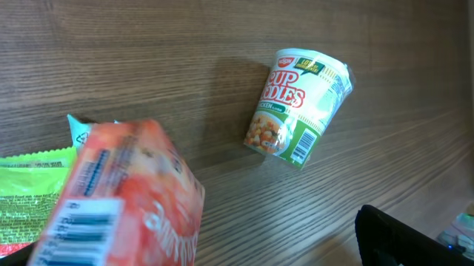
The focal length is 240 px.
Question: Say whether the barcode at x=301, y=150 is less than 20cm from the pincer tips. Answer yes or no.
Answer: yes

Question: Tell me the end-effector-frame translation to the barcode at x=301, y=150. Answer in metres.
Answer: Move the gripper 0.063m to the right, 0.045m down and 0.132m forward.

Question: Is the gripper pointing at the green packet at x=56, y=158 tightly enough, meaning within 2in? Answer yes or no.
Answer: no

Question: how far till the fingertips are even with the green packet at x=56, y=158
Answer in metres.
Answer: 0.069m more.

